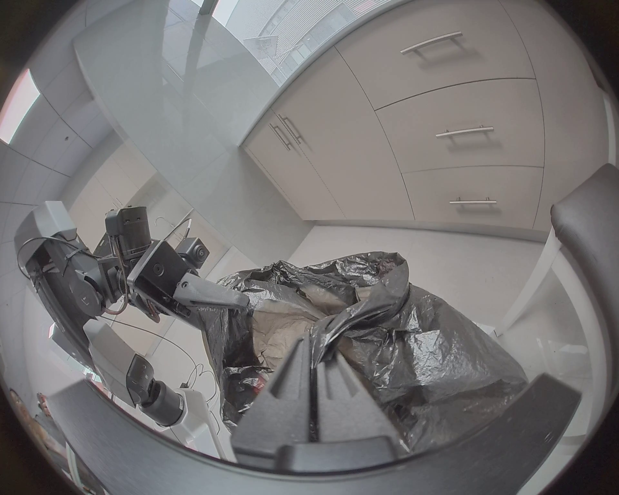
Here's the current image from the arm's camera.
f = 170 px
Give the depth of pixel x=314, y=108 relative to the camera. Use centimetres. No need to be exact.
I'd estimate 48 centimetres.

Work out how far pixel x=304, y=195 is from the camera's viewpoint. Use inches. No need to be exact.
Estimated at 38 inches.

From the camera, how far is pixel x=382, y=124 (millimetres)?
The depth is 402 millimetres.

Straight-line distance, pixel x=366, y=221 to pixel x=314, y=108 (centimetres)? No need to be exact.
Estimated: 62 centimetres.

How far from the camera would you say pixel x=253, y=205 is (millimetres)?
About 994 millimetres.

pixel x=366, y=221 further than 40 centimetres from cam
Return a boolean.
True

